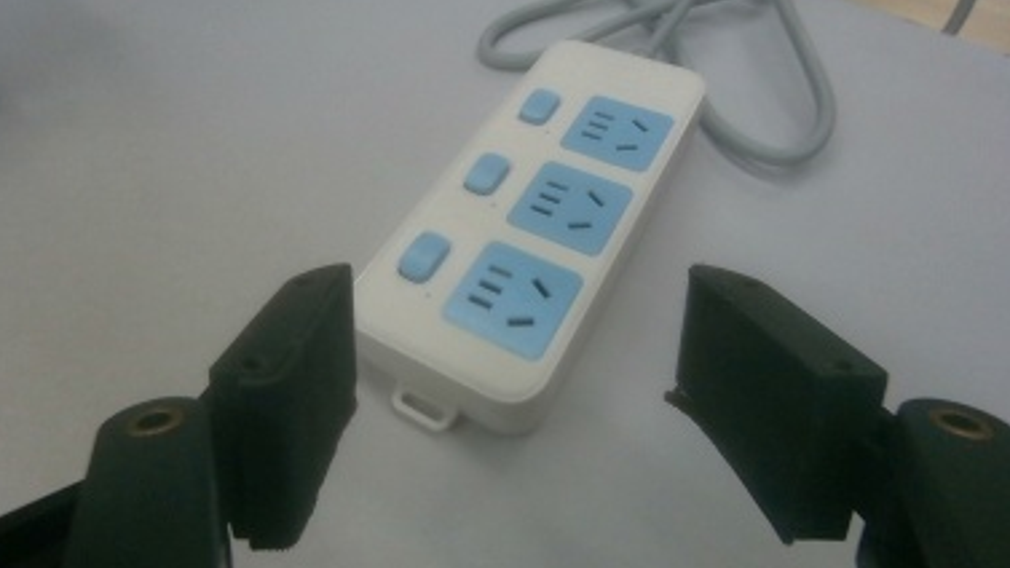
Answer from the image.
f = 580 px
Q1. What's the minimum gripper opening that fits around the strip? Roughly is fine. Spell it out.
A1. Seven centimetres

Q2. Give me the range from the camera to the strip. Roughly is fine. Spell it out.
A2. Nineteen centimetres

